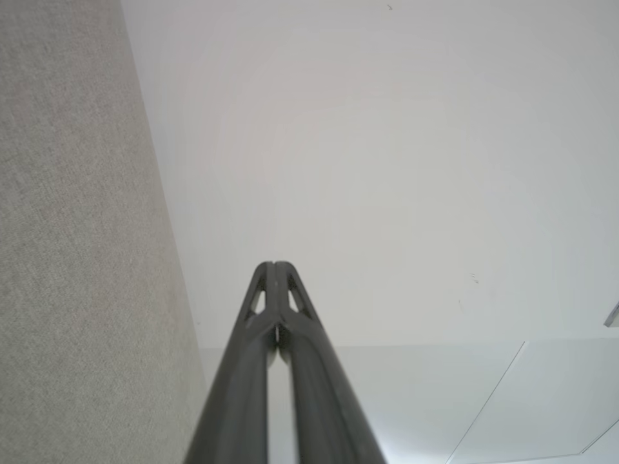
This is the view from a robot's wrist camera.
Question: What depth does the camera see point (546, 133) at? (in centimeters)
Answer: 51.1 centimeters

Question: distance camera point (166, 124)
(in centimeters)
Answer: 52.0 centimeters

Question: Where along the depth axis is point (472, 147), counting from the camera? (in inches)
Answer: 20.8 inches

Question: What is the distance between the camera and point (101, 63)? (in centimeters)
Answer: 23.4 centimeters

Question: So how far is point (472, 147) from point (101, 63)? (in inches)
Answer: 20.6 inches

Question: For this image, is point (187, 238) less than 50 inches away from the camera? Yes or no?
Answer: Yes

